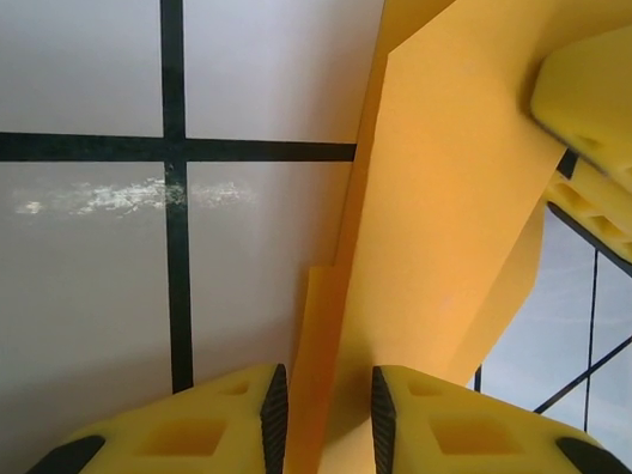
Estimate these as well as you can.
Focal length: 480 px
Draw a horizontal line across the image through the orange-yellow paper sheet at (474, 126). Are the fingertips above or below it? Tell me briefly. In the image, the fingertips are below the orange-yellow paper sheet at (474, 126).
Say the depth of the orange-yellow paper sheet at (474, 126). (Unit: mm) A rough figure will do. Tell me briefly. Along the camera's viewing axis, the orange-yellow paper sheet at (474, 126) is 102 mm out.
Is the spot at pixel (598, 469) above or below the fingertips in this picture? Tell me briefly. In the picture, the spot at pixel (598, 469) is below the fingertips.
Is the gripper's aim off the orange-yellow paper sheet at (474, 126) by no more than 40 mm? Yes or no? no
